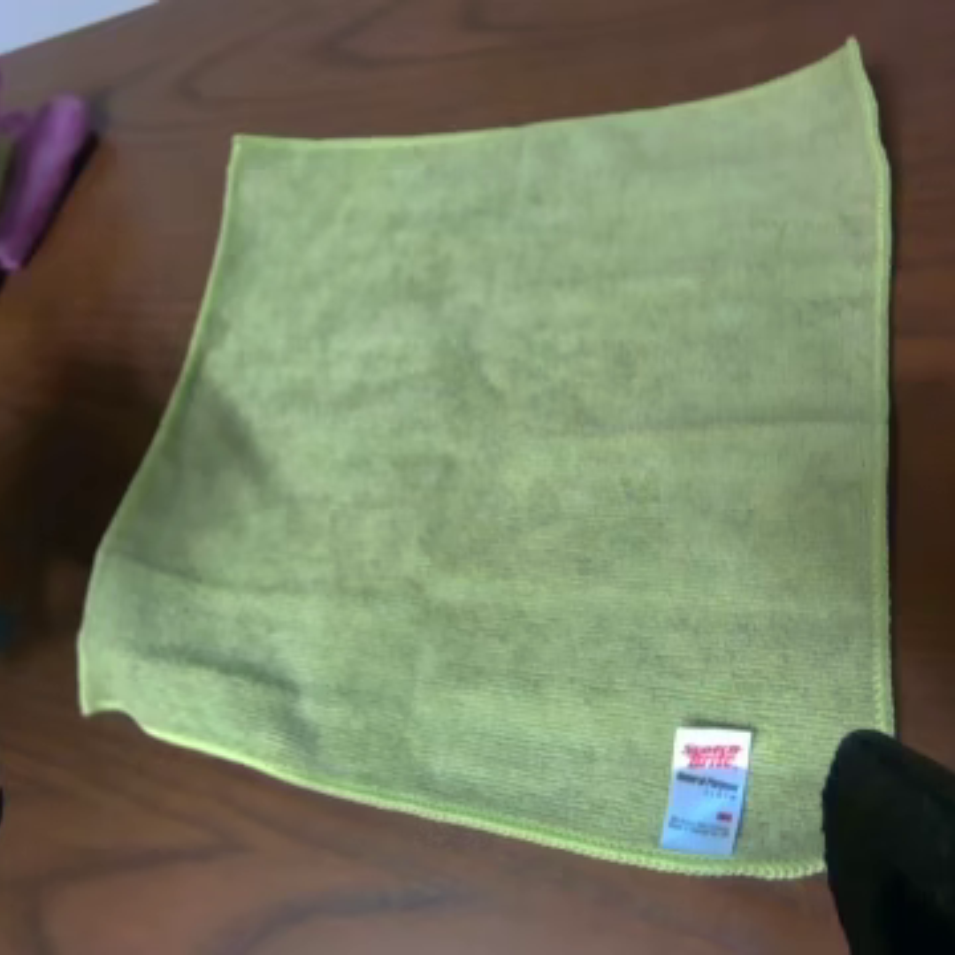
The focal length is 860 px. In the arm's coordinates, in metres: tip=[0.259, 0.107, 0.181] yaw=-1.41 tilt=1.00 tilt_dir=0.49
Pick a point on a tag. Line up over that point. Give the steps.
Tag: pixel (712, 752)
Where the gripper would land: (695, 877)
Error right in the picture ~ 0.009 m
Error up in the picture ~ 0.034 m
Picture right, in the arm's axes = (cos(yaw), sin(yaw)) = (cos(-1.41), sin(-1.41)) = (0.160, -0.987)
Picture up, in the arm's axes = (-sin(yaw), cos(yaw)) = (0.987, 0.160)
Move = error right * picture right + error up * picture up = 0.009 * (0.160, -0.987) + 0.034 * (0.987, 0.160) = (0.035, -0.003) m
Goal = tip + move = (0.259, 0.107) + (0.035, -0.003) = (0.294, 0.104) m
Distance to move = sqrt(0.035**2 + (-0.003)**2) = 0.035 m
Lined up to begin with (within 0.02 m)? 0.035 >= 0.02, so no
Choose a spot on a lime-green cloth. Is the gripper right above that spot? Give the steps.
Lime-green cloth: pixel (494, 547)
Where the gripper would land: (695, 877)
Error right in the picture ~ -0.056 m
Error up in the picture ~ 0.110 m
Picture right, in the arm's axes = (cos(yaw), sin(yaw)) = (cos(-1.41), sin(-1.41)) = (0.160, -0.987)
Picture up, in the arm's axes = (-sin(yaw), cos(yaw)) = (0.987, 0.160)
Move = error right * picture right + error up * picture up = -0.056 * (0.160, -0.987) + 0.110 * (0.987, 0.160) = (0.100, 0.073) m
Goal = tip + move = (0.259, 0.107) + (0.100, 0.073) = (0.359, 0.180) m
Distance to move = sqrt(0.100**2 + 0.073**2) = 0.124 m
Lined up (within 0.02 m)? 0.124 >= 0.02, so no
